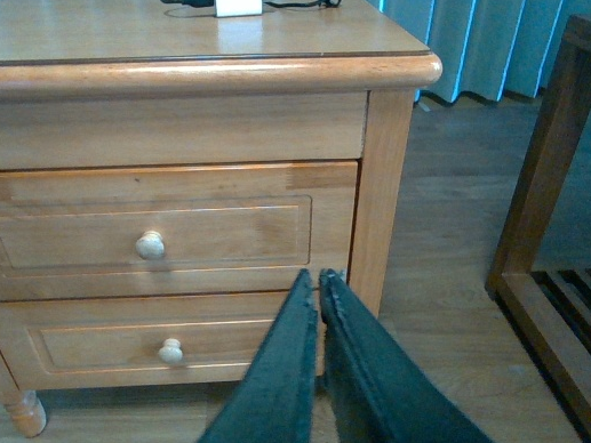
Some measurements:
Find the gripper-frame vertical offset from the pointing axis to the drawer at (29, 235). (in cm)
down by 18.0
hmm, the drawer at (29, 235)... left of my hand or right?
left
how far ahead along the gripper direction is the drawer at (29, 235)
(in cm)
25.1
